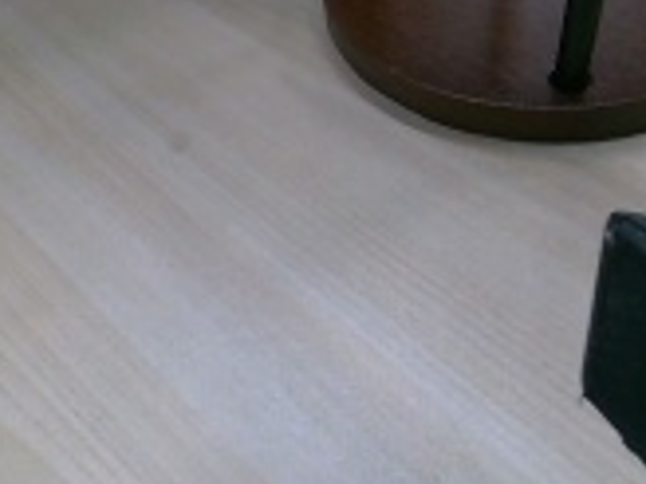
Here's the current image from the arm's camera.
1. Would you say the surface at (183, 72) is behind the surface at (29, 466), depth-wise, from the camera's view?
Yes
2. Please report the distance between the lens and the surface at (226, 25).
About 0.231 meters
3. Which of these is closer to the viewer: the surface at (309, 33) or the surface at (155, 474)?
The surface at (155, 474)
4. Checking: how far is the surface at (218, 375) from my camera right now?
About 0.168 meters
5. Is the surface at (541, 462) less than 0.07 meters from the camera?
No
